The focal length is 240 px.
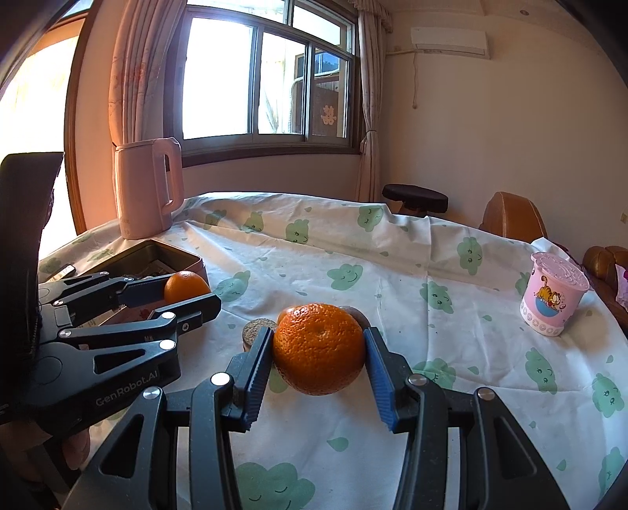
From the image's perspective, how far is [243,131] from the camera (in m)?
1.338

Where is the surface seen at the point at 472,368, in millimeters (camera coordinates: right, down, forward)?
(146, 92, 178)

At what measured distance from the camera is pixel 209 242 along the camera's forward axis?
38.7 centimetres

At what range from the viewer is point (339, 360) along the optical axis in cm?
9.8

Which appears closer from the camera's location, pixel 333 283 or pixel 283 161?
pixel 333 283

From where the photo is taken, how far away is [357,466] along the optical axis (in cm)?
11.4

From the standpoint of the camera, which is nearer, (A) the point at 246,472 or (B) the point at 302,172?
(A) the point at 246,472

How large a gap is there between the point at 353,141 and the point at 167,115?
174.4cm

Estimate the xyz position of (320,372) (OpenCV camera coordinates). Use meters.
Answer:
(0.002, 0.043, 0.096)

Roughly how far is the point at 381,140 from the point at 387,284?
243.5 cm

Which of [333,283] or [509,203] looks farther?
[509,203]

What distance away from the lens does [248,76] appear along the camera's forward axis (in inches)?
45.59

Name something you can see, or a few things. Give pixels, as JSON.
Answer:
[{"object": "cut slice", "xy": [254, 328]}, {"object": "pink cartoon mug", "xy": [550, 300]}]

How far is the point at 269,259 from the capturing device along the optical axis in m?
0.353

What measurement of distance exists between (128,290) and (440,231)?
405 millimetres

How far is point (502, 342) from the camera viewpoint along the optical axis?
20.3 centimetres

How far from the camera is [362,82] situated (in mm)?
1732

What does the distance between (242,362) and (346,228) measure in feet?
1.075
